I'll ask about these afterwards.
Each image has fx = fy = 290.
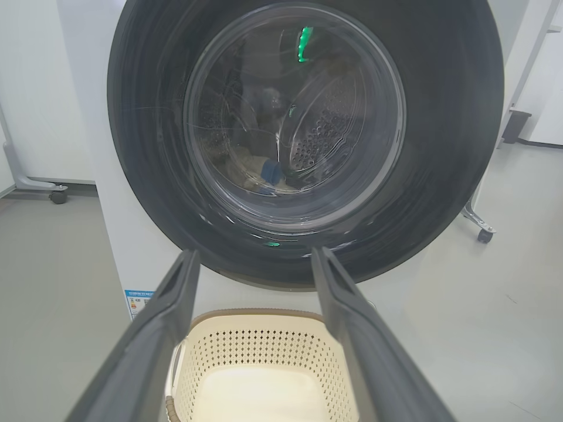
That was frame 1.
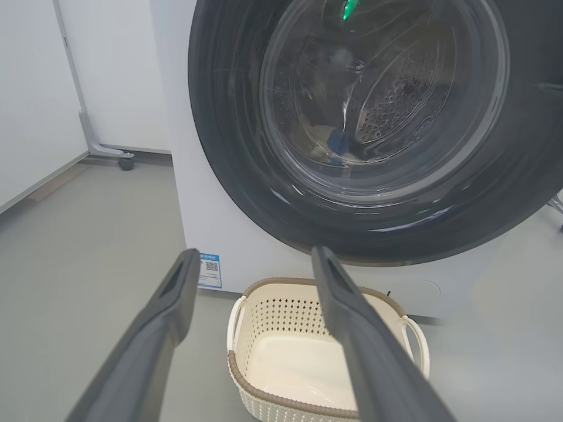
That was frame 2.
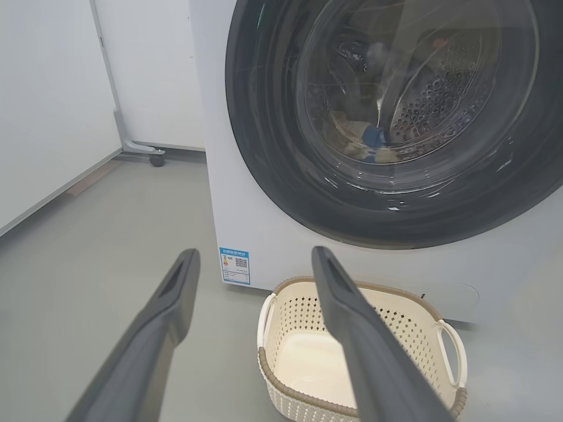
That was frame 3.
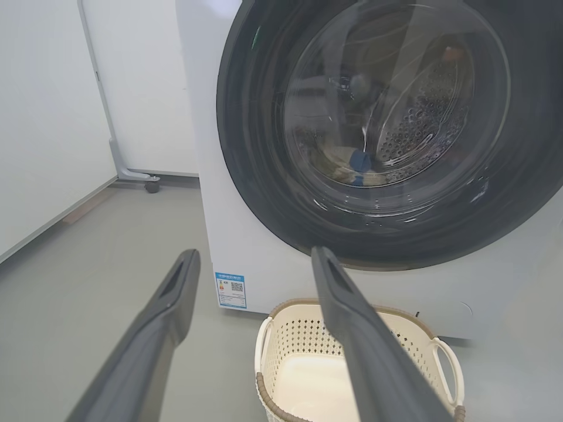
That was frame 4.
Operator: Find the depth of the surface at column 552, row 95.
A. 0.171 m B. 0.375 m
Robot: B
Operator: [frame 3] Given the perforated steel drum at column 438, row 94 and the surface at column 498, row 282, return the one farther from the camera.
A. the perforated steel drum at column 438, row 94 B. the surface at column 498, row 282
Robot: B
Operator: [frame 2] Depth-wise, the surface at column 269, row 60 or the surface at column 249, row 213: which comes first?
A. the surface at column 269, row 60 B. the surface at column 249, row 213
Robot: A
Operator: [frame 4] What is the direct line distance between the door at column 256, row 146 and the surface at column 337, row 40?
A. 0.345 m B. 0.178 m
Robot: B
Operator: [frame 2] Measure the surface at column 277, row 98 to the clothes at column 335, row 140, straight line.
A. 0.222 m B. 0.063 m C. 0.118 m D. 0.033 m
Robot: C
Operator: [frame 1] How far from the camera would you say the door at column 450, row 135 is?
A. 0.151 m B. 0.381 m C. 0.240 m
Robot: B
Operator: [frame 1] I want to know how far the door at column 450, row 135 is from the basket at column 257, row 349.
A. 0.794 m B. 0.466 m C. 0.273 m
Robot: B
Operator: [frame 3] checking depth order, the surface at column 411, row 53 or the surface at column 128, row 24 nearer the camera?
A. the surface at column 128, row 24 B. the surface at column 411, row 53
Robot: B
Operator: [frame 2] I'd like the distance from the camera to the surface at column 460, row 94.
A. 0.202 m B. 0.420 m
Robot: B
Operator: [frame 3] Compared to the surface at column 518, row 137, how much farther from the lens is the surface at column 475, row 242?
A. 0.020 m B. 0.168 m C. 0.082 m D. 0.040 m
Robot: C
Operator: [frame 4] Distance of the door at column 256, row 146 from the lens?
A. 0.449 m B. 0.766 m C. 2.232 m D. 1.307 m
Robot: A
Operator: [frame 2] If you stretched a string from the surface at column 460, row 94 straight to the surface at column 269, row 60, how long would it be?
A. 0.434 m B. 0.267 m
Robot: B
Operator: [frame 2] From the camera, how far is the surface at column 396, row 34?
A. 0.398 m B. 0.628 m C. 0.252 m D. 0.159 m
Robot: A
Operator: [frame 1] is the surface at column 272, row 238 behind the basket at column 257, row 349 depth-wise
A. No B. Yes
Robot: A
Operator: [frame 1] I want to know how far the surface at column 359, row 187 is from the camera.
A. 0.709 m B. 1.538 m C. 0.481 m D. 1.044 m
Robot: C
